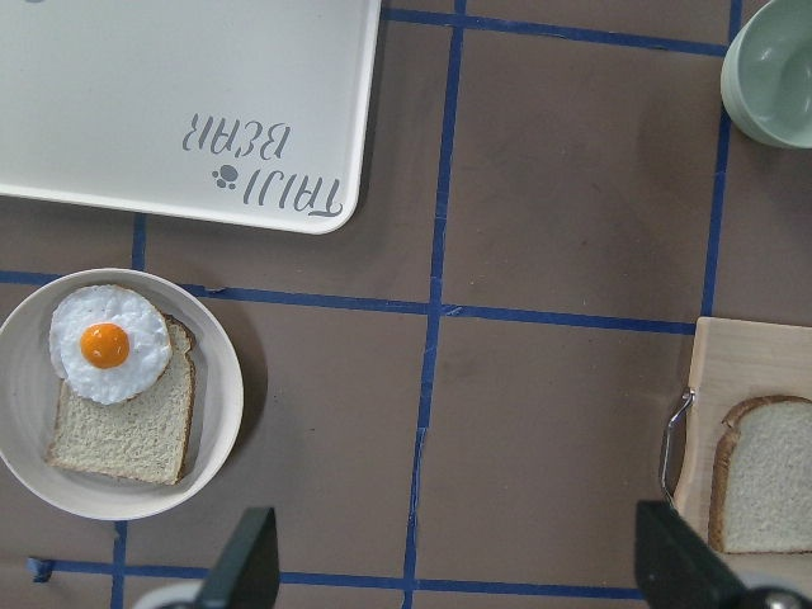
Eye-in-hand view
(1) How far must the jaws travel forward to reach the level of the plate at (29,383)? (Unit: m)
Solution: 0.303 m
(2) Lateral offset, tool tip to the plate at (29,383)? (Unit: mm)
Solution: left 314 mm
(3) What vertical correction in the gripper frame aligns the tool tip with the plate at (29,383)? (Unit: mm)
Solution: down 39 mm
